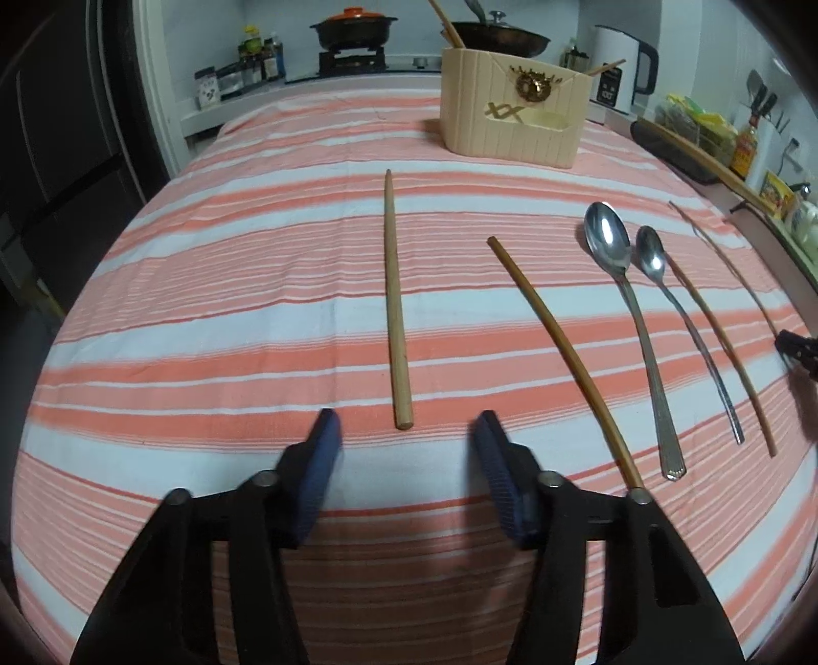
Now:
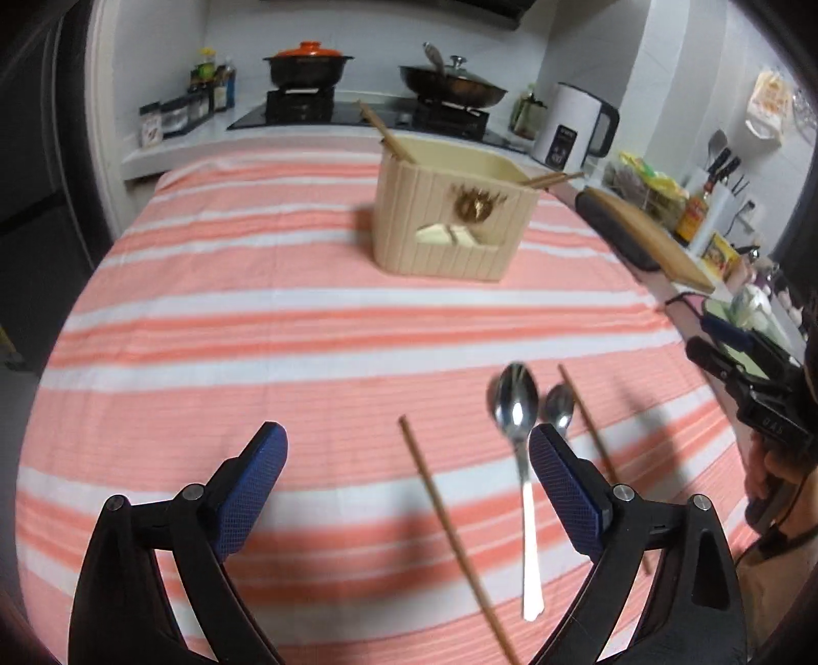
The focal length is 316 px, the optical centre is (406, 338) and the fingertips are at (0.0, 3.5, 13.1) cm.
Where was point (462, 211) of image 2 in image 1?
[523, 90]
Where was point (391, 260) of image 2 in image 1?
[462, 142]
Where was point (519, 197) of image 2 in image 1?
[573, 79]
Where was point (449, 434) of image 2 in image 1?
[544, 257]
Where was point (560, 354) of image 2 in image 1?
[640, 222]
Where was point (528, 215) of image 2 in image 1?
[585, 99]
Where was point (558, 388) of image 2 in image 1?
[645, 228]
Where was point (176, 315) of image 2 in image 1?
[248, 189]
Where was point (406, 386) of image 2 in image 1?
[492, 219]
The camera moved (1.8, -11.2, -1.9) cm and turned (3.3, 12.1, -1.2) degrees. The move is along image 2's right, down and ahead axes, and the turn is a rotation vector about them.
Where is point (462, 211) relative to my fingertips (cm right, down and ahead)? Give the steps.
In image 1: (523, 90)
Lens distortion: too large to triangulate
Estimated depth ~ 28.1 cm
Right of the camera ~ 5.4 cm
Down from the camera ~ -12.1 cm
From the fingertips = (right, down, depth) - fingertips = (5.4, -12.1, 28.1) - (0.0, 3.5, 13.1) = (5.4, -15.6, 15.0) cm
Between the fingers? no
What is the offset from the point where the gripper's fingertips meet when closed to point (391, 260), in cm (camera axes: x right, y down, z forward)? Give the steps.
In image 1: (462, 142)
Lens distortion: too large to triangulate
Estimated depth ~ 32.3 cm
Right of the camera = (x - centre x) * depth / focal length = (391 - 406) * 32.3 / 316 = -1.5 cm
Down from the camera = (y - centre y) * depth / focal length = (260 - 338) * 32.3 / 316 = -8.0 cm
From the fingertips = (right, down, depth) - fingertips = (-1.5, -8.0, 32.3) - (0.0, 3.5, 13.1) = (-1.5, -11.5, 19.2) cm
Between the fingers? no
